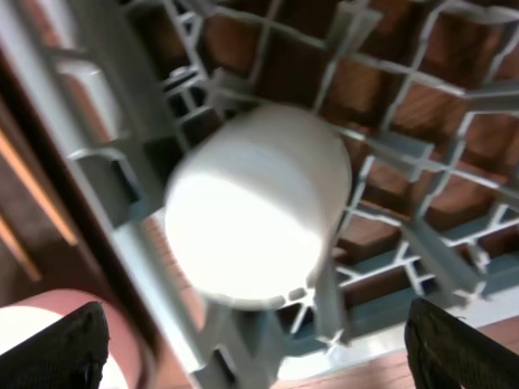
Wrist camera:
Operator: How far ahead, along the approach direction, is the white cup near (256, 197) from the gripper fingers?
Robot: 4.7 cm
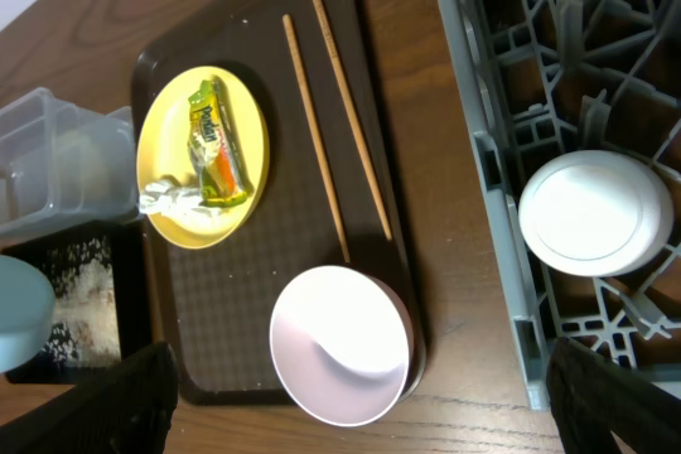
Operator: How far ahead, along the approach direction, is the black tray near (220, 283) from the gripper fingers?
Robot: 28.7 cm
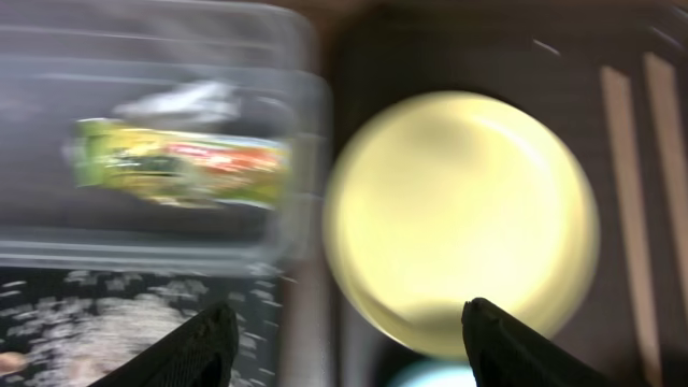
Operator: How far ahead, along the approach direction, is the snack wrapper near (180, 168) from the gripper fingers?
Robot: 14.9 cm
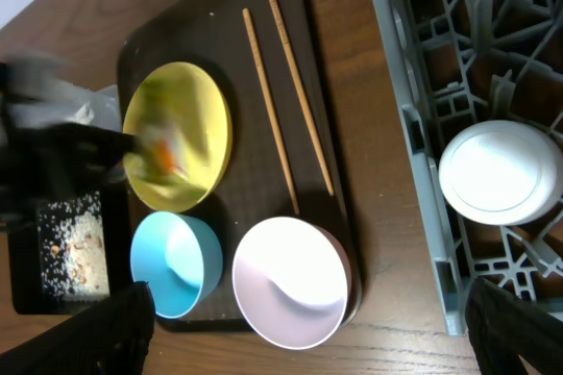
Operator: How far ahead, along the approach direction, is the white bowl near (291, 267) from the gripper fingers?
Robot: 21.0 cm
